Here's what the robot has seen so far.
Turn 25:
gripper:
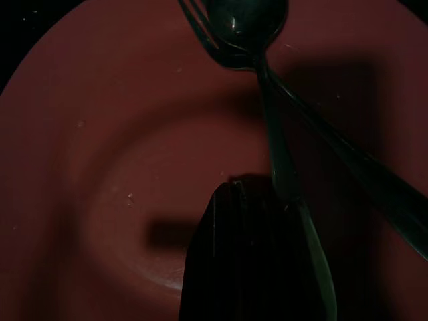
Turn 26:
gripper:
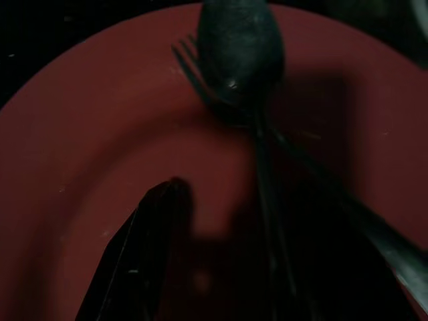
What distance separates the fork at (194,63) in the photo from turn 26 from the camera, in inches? about 4.5 inches
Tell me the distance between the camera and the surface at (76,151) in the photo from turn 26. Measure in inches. about 4.6 inches
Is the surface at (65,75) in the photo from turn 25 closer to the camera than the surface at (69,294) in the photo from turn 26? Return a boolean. false
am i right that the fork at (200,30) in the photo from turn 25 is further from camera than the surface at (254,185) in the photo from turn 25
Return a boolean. true
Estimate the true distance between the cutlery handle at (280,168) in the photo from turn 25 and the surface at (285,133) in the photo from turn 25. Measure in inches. about 0.6 inches
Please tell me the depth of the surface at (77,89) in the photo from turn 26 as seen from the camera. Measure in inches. about 4.6 inches
